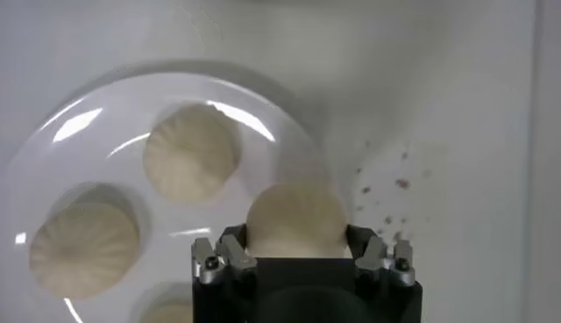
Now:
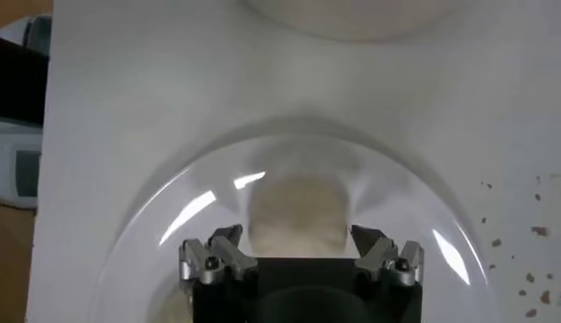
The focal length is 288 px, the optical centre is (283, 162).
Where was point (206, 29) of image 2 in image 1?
out of view
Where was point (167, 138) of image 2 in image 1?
[85, 70]
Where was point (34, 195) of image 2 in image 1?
out of view
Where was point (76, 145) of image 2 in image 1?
out of view
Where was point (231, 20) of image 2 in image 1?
out of view
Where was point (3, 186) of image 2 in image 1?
out of view
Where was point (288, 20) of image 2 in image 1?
out of view
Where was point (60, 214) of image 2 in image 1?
out of view
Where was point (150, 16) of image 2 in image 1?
out of view
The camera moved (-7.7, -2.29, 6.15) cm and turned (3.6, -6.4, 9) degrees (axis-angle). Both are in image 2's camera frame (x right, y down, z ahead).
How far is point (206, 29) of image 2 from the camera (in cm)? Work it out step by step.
Same point in image 1: out of view, so can't triangulate
Depth ≈ 26.9 cm
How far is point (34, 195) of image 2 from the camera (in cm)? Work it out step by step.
Same point in image 1: out of view, so can't triangulate
Depth ≈ 74.6 cm
